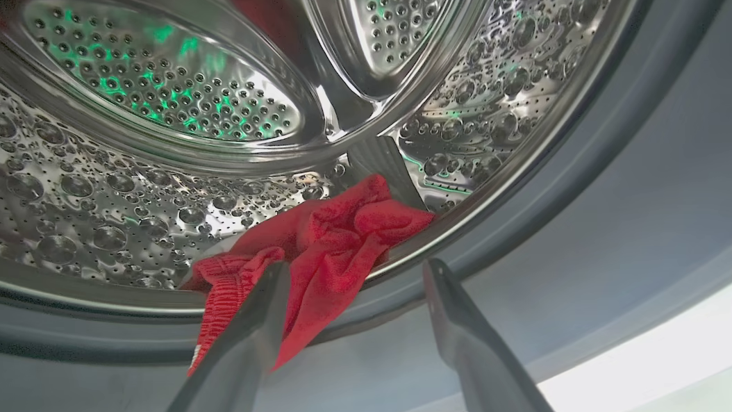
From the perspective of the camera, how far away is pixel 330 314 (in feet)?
0.577

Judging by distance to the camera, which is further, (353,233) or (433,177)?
(433,177)

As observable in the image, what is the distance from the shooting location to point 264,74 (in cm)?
36.2

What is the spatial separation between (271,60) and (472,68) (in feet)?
0.656

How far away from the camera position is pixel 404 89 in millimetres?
380

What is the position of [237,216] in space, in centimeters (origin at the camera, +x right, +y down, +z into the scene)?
(-13.9, 1.1, 36.1)

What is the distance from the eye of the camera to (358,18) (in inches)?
13.08

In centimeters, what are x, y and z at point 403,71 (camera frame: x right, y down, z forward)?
(3.9, -14.2, 37.0)

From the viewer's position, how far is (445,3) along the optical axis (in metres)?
0.326

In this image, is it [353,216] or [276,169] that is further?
[276,169]

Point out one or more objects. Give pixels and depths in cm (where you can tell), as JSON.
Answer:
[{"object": "plain red garment", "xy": [332, 243], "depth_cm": 22.0}, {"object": "grey gasket", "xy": [637, 194]}, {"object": "steel drum", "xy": [82, 174]}]

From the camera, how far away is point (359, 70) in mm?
366

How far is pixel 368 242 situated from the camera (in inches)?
8.75

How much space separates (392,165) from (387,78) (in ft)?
0.326

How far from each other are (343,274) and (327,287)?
12mm

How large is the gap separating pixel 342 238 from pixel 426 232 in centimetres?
5.7

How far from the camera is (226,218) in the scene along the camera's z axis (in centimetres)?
35.6
